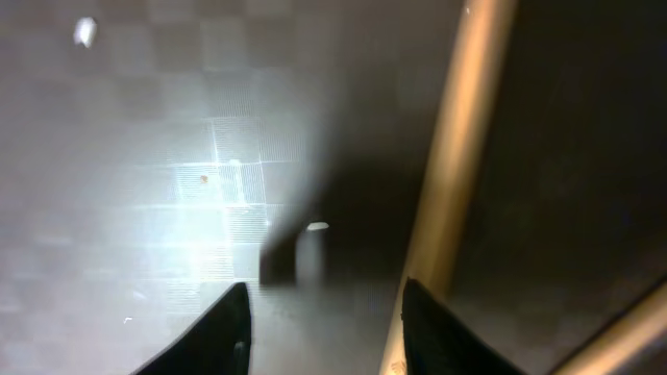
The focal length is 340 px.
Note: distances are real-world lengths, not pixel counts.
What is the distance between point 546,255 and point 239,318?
0.09 metres

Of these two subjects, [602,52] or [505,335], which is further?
[505,335]

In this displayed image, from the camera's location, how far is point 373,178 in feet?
0.31

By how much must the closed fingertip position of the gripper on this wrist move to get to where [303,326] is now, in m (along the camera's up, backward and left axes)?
(-0.011, -0.016, 0.008)

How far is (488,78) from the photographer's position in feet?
0.28

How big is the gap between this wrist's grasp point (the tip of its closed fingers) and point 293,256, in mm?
19

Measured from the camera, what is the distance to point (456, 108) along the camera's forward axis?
8.8 cm

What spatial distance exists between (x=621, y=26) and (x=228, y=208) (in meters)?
0.11

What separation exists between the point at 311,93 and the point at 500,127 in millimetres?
51

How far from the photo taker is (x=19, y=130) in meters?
0.10

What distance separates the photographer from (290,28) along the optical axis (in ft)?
0.28

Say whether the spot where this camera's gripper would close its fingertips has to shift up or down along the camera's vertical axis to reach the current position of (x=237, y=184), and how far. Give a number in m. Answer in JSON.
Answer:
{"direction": "up", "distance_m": 0.035}

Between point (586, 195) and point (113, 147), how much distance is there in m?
0.14

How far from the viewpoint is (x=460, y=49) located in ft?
0.28

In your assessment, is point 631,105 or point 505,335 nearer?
point 631,105

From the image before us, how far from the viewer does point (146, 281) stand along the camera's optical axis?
0.11 metres

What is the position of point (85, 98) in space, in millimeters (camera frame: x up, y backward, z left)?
(24, -93, 68)

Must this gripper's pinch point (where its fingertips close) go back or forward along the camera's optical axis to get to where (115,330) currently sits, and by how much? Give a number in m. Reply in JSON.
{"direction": "forward", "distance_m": 0.021}

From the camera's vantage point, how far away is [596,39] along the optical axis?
0.270 feet

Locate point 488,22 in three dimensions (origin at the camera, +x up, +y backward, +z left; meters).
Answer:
(0.040, -0.082, -0.039)

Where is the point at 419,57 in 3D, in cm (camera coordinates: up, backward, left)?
(3.2, -8.6, -2.3)

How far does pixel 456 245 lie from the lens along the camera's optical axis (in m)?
0.10

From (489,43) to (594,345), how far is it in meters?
0.10
